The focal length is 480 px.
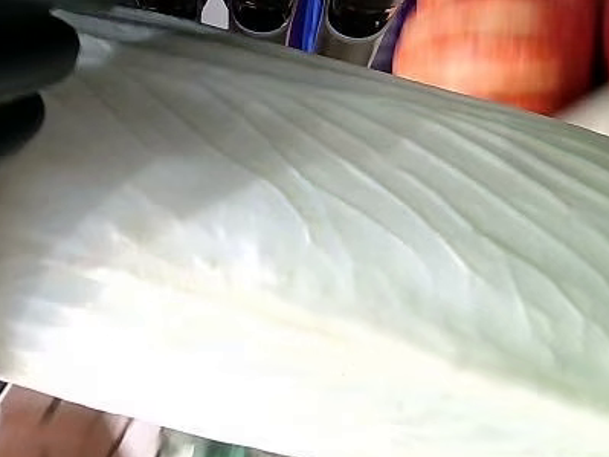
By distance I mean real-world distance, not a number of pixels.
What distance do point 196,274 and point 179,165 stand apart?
0.72 inches

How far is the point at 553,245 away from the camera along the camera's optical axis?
91mm

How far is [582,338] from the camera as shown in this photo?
0.090 meters

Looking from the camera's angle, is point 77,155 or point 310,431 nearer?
point 77,155

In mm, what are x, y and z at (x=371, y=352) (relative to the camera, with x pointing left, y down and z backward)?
(-11, 21, -83)

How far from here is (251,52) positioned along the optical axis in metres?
0.093

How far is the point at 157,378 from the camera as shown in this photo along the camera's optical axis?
0.088 m

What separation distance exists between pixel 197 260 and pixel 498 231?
51mm

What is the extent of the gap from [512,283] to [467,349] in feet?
0.044

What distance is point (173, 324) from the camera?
78 mm

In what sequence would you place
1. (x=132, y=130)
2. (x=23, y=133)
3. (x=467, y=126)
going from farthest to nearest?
(x=467, y=126)
(x=132, y=130)
(x=23, y=133)

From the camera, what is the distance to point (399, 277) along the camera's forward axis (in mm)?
81

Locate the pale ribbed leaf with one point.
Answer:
(365, 275)

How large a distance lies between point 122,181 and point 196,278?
0.065ft

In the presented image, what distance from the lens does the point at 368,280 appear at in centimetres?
8.0

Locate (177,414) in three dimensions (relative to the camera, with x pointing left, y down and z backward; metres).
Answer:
(0.026, 0.039, -0.097)

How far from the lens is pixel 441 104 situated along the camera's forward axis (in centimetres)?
10.2
